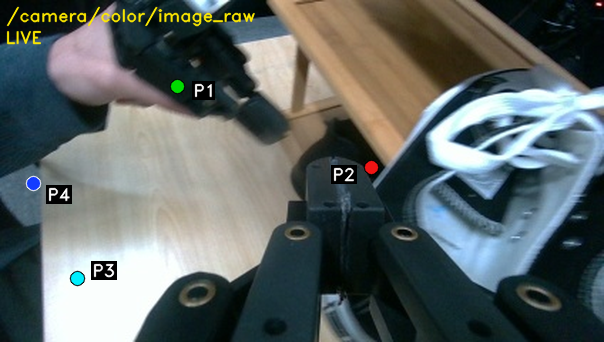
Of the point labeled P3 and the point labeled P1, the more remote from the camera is the point labeled P3.
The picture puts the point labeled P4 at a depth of forty centimetres.
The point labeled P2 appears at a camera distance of thirty-one centimetres.
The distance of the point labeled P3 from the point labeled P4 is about seventeen centimetres.
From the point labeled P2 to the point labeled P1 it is nineteen centimetres.
